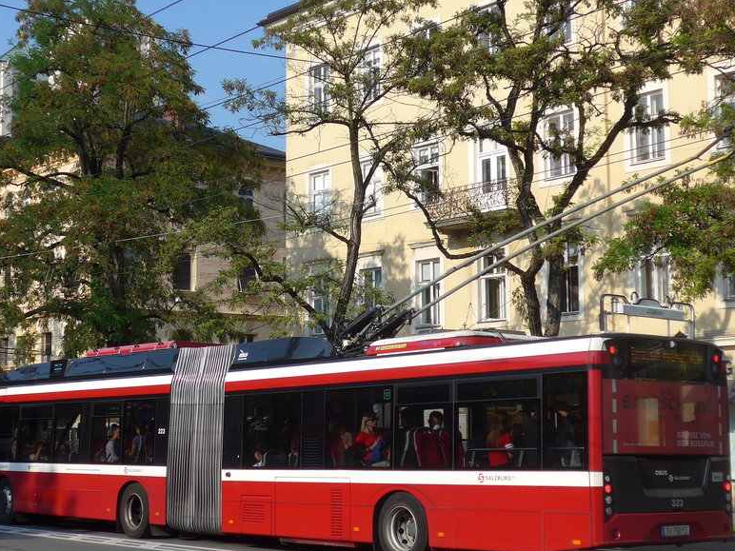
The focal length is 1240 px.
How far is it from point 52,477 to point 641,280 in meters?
15.6

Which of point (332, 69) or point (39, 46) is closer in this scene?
point (332, 69)

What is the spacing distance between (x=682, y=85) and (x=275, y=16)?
17.7 meters

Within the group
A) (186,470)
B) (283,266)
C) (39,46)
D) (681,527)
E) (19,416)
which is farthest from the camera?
(39,46)

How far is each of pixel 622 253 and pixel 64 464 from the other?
437 inches

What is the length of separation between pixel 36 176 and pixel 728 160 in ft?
77.2

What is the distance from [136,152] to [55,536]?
1986cm

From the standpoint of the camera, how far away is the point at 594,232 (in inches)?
1252

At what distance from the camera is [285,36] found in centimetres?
2738

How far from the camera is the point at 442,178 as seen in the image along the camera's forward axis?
36.6m

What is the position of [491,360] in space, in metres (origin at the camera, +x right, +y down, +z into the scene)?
(1.52, 1.04, 15.23)

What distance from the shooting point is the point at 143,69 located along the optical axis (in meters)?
37.5

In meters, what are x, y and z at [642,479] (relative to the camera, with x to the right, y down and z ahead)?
(3.12, 2.31, 14.20)

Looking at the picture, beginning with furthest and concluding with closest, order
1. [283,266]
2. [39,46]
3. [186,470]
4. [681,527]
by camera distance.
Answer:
[39,46] > [283,266] > [186,470] > [681,527]

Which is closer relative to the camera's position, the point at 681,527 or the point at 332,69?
the point at 681,527

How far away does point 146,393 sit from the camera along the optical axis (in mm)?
21569

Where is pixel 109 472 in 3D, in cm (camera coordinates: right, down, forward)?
(-463, 353, 2215)

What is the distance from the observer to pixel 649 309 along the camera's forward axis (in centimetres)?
1811

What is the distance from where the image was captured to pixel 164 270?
30998 mm

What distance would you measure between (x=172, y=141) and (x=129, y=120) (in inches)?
59.3

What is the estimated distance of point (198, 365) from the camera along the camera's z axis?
2074cm

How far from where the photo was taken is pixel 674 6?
23.1 m

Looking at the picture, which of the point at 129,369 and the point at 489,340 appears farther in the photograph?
the point at 129,369
